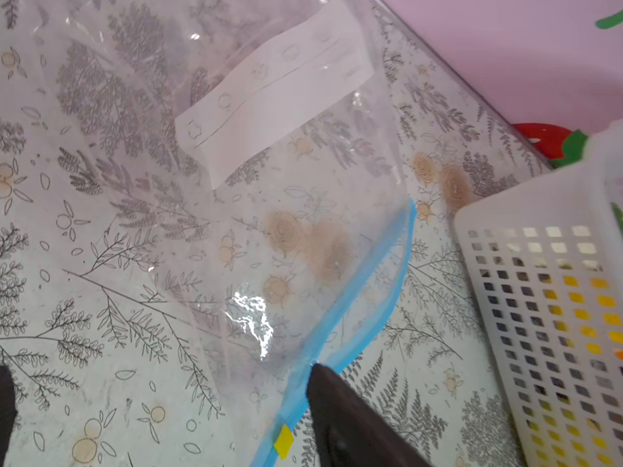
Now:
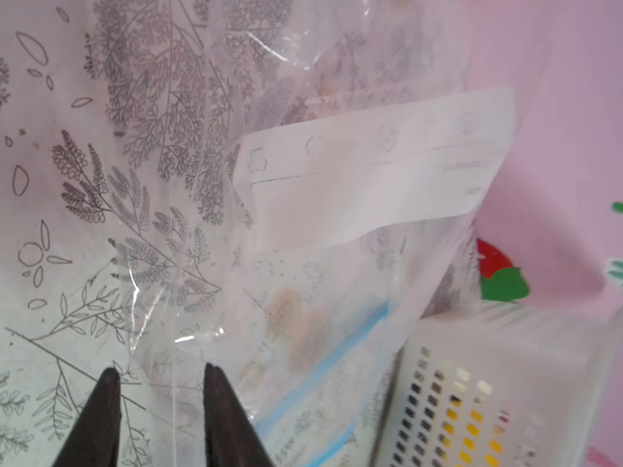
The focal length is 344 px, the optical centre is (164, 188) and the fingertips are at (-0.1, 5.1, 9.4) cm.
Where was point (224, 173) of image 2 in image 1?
[175, 141]
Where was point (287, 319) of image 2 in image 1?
[291, 236]
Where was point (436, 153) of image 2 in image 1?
[313, 62]
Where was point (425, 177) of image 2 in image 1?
[311, 81]
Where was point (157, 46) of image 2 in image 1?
[99, 85]
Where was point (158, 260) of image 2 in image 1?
[150, 209]
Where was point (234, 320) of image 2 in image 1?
[235, 243]
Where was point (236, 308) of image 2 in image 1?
[233, 233]
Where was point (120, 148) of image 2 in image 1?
[97, 147]
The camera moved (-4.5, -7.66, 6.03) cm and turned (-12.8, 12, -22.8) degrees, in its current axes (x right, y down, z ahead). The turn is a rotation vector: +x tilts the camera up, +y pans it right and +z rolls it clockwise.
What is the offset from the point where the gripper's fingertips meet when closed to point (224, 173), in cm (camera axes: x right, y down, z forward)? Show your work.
In image 1: (175, 141)
Lens distortion: small
Without the rotation = (175, 141) rotated by (12.8, -12, 22.8) degrees = (137, 54)
Shift in y = 54 - 173 = -119 px
Pixels from centre = 54 - 188 = -134 px
Depth = (focal length × move down - pixels from centre × move ahead) / shift = (344 × (-7.66) - (-134) × 6.03) / (-119) = (-2635.04 - (-808.02)) / (-119) = -1827.02 / (-119) = 15.4 cm
Right of the camera = (x - centre x) × depth / focal length = (224 - 164) × 15.4 / 344 = 2.7 cm
Down from the camera = (y - centre y) × depth / focal length = (173 - 188) × 15.4 / 344 = -0.7 cm
From the fingertips = (right, down, depth) - fingertips = (2.7, -0.7, 15.4) - (-0.1, 5.1, 9.4) = (2.8, -5.8, 6.0) cm
Between the fingers? no
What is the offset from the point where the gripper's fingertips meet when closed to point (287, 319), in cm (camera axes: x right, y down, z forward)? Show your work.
In image 1: (291, 236)
Lens distortion: small
Without the rotation = (291, 236) rotated by (12.8, -12, 22.8) degrees = (202, 189)
Shift in y = 189 - 319 = -130 px
Pixels from centre = 189 - 188 = 1 px
Depth = (focal length × move down - pixels from centre × move ahead) / shift = (344 × (-7.66) - 1 × 6.03) / (-130) = (-2635.04 - 6.03) / (-130) = -2641.07 / (-130) = 20.3 cm
Right of the camera ≈ 7.4 cm
Down from the camera ≈ 7.3 cm
From the fingertips = (right, down, depth) - fingertips = (7.4, 7.3, 20.3) - (-0.1, 5.1, 9.4) = (7.5, 2.2, 10.9) cm
Between the fingers? no
